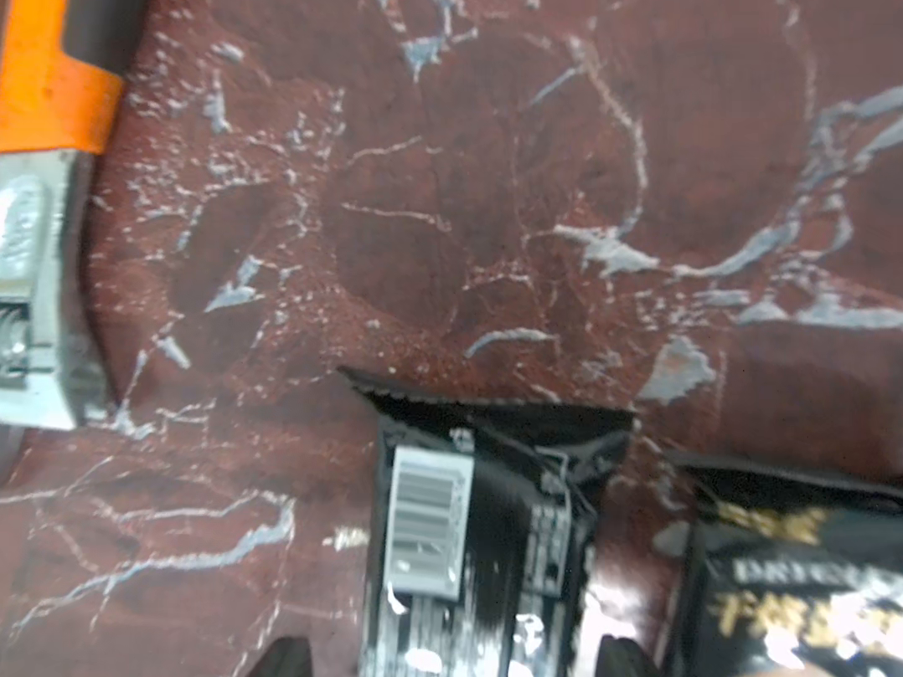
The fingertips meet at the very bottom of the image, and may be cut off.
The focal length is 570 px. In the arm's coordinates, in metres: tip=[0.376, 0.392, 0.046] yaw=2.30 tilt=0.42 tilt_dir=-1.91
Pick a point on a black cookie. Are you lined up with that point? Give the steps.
Black cookie: pixel (469, 589)
Where the gripper would land: (469, 616)
Gap right in the picture ≈ 0.000 m
Gap up in the picture ≈ 0.005 m
Picture right, in the arm's axes = (cos(yaw), sin(yaw)) = (cos(2.30), sin(2.30)) = (-0.666, 0.746)
Picture up, in the arm's axes = (-sin(yaw), cos(yaw)) = (-0.746, -0.666)
Move = gap right * picture right + gap up * picture up = 0.000 * (-0.666, 0.746) + 0.005 * (-0.746, -0.666) = (-0.004, -0.003) m
Target = tip + move = (0.376, 0.392) + (-0.004, -0.003) = (0.372, 0.389) m
Length of the move = sqrt((-0.004)^2 + (-0.003)^2) = 0.005 m
Lined up (within 0.02 m)? 0.005 < 0.02, so yes
